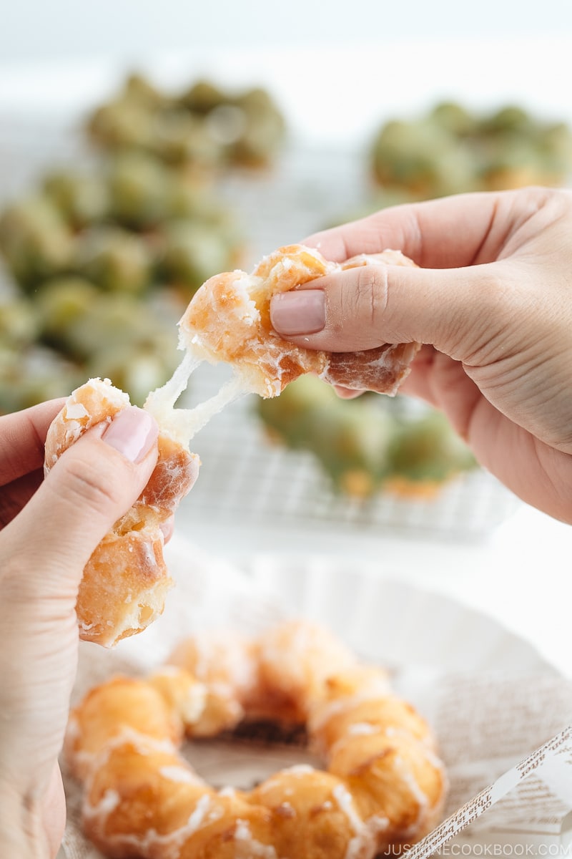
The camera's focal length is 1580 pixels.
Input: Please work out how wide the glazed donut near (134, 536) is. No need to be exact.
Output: 0.03 m
